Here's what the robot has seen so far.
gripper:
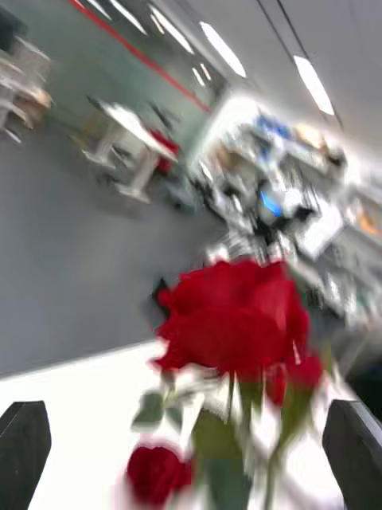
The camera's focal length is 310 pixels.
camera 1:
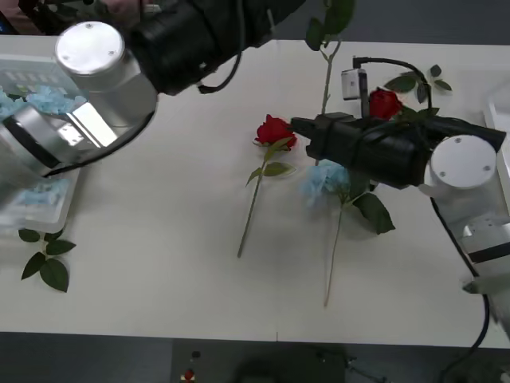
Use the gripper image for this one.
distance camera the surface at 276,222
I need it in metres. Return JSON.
{"answer_m": 2.12}
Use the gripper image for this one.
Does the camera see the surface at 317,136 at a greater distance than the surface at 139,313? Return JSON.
{"answer": true}
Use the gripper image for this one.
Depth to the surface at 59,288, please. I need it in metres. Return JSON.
{"answer_m": 2.01}
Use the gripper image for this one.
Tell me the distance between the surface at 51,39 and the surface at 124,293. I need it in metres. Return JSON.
{"answer_m": 3.88}
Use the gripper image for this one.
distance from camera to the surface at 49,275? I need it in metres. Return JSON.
{"answer_m": 2.05}
